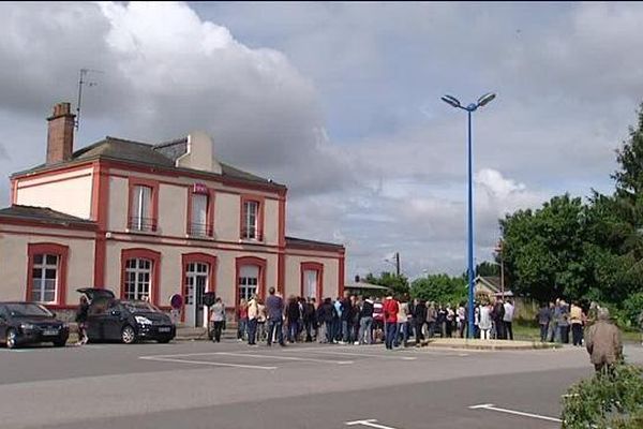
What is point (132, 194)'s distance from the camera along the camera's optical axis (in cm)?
3800

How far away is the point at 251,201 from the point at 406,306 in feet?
59.4

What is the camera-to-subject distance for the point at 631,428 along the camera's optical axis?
25.8 ft

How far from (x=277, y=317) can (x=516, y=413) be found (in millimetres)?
14790

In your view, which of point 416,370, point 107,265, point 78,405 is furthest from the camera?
point 107,265

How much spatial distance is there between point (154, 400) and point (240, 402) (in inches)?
49.3

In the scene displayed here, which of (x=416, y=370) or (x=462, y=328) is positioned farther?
(x=462, y=328)

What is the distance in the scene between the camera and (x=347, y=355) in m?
22.7

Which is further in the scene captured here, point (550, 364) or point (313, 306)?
point (313, 306)

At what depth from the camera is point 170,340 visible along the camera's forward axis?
1170 inches

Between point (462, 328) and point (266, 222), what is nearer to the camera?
point (462, 328)

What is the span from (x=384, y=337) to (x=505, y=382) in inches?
508

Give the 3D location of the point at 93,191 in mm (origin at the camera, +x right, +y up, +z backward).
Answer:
(-9510, 962, -36719)

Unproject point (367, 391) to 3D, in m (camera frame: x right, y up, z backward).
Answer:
(0.74, -2.86, -14.20)

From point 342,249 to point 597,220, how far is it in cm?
2160

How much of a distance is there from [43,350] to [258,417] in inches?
592

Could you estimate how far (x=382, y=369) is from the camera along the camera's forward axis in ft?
60.6

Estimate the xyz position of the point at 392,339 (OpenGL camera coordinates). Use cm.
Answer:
(208, -364, -2564)

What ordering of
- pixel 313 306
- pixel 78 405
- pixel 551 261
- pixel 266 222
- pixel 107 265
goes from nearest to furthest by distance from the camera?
pixel 78 405 → pixel 313 306 → pixel 107 265 → pixel 266 222 → pixel 551 261

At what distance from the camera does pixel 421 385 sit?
15.3 m

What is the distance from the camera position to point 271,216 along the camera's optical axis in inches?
1734

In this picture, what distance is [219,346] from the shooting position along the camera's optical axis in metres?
26.3

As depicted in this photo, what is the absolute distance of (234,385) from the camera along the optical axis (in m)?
14.8
